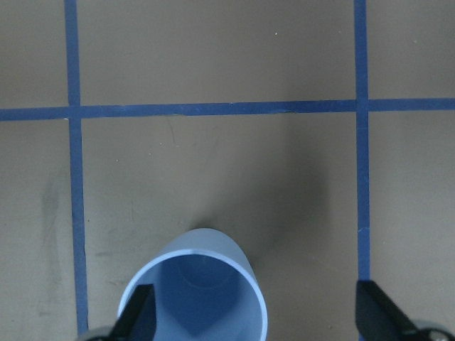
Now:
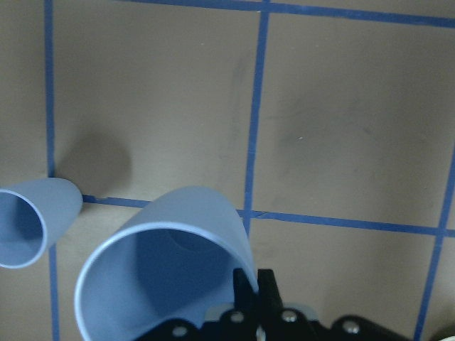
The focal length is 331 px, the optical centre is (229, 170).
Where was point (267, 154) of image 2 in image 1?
[106, 304]
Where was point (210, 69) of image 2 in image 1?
[12, 199]
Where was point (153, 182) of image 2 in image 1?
out of view
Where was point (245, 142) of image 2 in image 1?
[73, 291]
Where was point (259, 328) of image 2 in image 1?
on the gripper
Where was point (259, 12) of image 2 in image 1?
[67, 119]
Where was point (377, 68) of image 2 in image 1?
[235, 174]
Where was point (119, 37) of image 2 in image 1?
out of view
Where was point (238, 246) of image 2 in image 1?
moved
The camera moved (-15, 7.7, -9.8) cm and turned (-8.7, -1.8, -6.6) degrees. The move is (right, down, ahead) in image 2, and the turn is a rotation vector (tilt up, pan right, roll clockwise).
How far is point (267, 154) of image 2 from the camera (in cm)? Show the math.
Match in image 1: (106, 304)
Lens distortion: small
With the camera's turn undone = (106, 304) rotated by (8.7, 1.8, 6.6) degrees = (112, 234)
Disparity in x = 112 - 267 = -155 px
Pixels from centre = 112 - 229 = -117 px
Depth = (focal length * move right - pixels from centre * move ahead) / disparity = (331 * (-15) - (-117) * (-9.8)) / (-155) = (-4965 - 1146.6) / (-155) = -6111.6 / (-155) = 39.4 cm
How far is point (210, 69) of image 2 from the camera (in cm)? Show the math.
Match in image 1: (12, 199)
Lens distortion: small
With the camera's turn undone = (12, 199) rotated by (8.7, 1.8, 6.6) degrees = (27, 125)
Disparity in x = 27 - 210 = -183 px
Pixels from centre = 27 - 229 = -202 px
Depth = (focal length * move right - pixels from centre * move ahead) / disparity = (331 * (-15) - (-202) * (-9.8)) / (-183) = (-4965 - 1979.6) / (-183) = -6944.6 / (-183) = 37.9 cm
